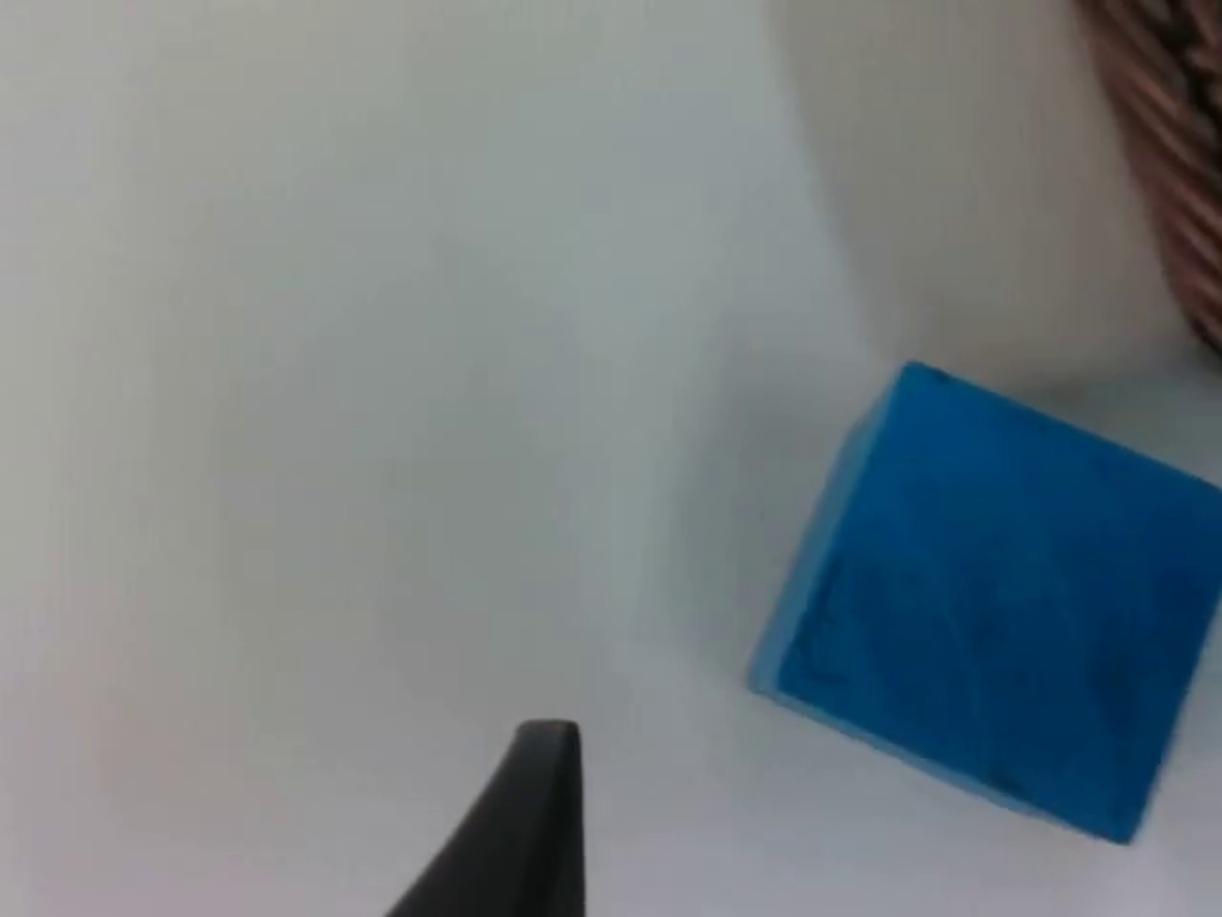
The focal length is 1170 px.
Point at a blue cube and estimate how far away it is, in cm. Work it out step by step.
Location: (993, 602)
Endpoints: (933, 772), (1076, 429)
Apparent size = √((1076 − 933)² + (772 − 429)²) = 372 px
True size ≈ 5.0 cm
Distance from the camera = focal length × true size ÷ apparent size = 1170 × 5.0 ÷ 372 = 15.7 cm
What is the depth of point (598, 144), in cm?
22.2
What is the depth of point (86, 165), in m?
0.22
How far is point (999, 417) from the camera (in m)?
0.16
